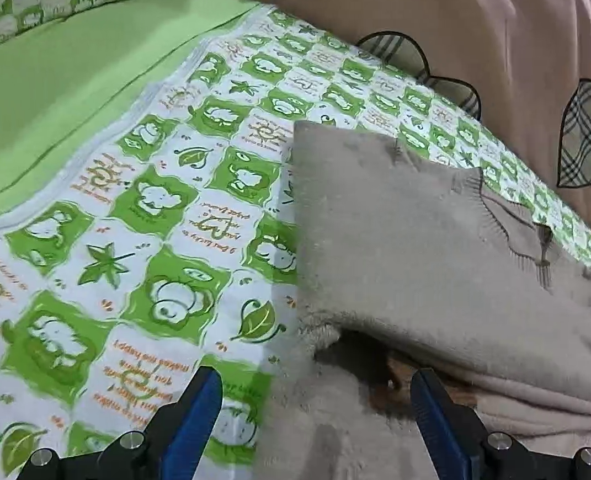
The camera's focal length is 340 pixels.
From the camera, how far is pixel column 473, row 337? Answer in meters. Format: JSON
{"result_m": 0.162}

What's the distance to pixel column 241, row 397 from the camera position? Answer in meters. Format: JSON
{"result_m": 0.134}

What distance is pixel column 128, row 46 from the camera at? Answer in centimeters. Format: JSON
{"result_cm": 25.7}

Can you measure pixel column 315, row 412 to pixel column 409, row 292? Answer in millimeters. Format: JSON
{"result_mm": 76}

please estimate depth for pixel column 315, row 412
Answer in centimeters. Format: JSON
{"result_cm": 13.5}

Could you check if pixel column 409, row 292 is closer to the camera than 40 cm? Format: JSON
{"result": true}

